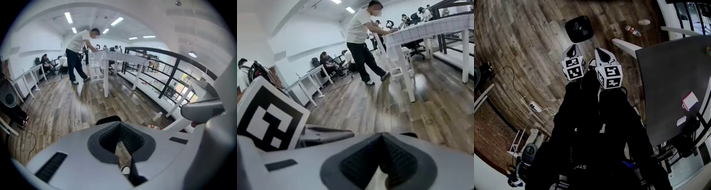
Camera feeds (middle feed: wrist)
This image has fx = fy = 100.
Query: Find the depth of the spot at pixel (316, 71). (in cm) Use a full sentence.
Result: The depth of the spot at pixel (316, 71) is 296 cm.
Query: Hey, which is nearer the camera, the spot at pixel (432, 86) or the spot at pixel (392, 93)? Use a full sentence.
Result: Comparing the spot at pixel (432, 86) and the spot at pixel (392, 93), the smaller distance from the camera belongs to the spot at pixel (432, 86).
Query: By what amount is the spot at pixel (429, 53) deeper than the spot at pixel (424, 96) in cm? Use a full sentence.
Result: From the camera, the spot at pixel (429, 53) is more distant than the spot at pixel (424, 96) by 59 cm.
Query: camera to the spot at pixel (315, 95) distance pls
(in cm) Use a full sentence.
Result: In this image, the depth of the spot at pixel (315, 95) is roughly 336 cm.
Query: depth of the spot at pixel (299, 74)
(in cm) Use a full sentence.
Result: From the viewpoint of this photo, the spot at pixel (299, 74) is 301 cm away.
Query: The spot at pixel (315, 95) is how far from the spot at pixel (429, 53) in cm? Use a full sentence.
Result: Measured in 3D, the distance from the spot at pixel (429, 53) to the spot at pixel (315, 95) is 354 cm.
